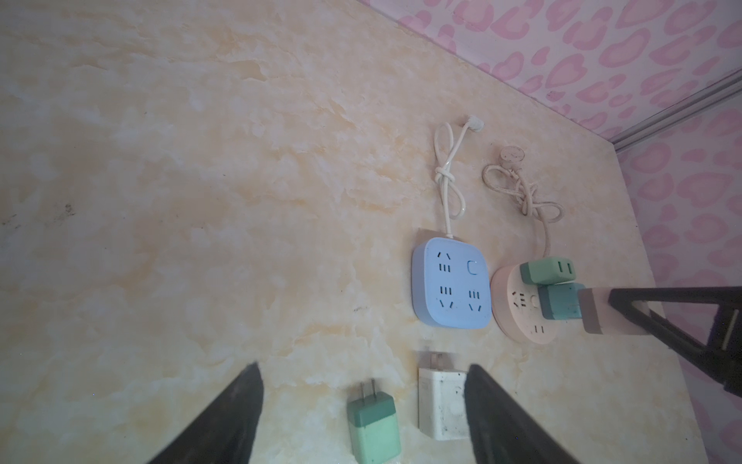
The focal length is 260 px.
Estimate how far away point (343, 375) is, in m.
0.260
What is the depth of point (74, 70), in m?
0.247
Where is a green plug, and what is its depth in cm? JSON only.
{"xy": [372, 411], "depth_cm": 23.6}
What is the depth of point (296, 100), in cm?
33.5
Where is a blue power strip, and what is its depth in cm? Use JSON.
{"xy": [452, 302], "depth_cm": 29.9}
